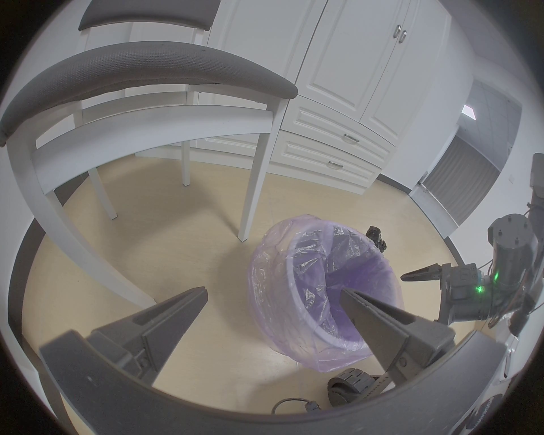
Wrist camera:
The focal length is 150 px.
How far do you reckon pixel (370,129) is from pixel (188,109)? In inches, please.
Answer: about 36.9 inches
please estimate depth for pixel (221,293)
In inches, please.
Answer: about 13.9 inches
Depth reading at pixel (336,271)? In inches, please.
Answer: about 12.1 inches
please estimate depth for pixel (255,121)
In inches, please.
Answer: about 7.9 inches
